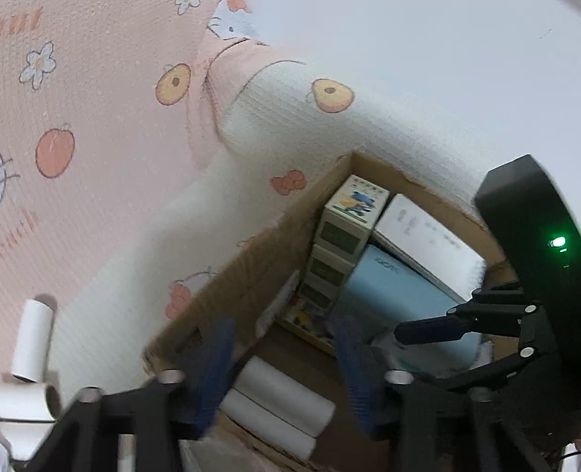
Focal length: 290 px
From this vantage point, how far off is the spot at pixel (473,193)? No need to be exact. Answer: 27 cm
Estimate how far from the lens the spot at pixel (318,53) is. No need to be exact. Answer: 38 cm
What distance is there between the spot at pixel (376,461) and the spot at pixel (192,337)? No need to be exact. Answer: 26 cm
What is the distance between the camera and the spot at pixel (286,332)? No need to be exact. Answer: 33 cm
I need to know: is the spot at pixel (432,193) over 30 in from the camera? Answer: No
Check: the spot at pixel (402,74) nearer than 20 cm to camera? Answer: No
